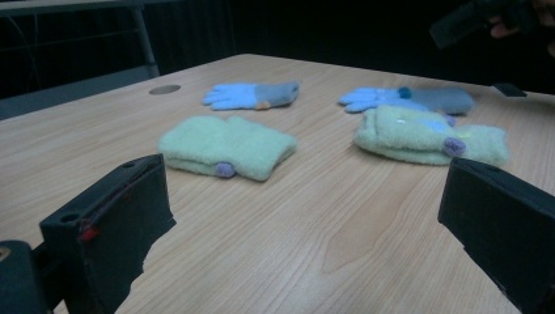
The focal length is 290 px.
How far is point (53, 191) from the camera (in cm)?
23.3
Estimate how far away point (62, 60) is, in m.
1.513
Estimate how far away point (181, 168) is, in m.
0.243
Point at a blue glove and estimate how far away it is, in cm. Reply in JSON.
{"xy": [449, 101], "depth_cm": 30.2}
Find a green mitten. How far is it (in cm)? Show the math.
Position in the image: (212, 147)
Edges: (159, 141), (292, 152)
Apparent span = sqrt((292 - 159)^2 + (152 - 141)^2) = 133 px
Real span ≈ 11.5 cm
Depth = focal length * real span / apparent span = 290 * 11.5 / 133 = 25.1 cm
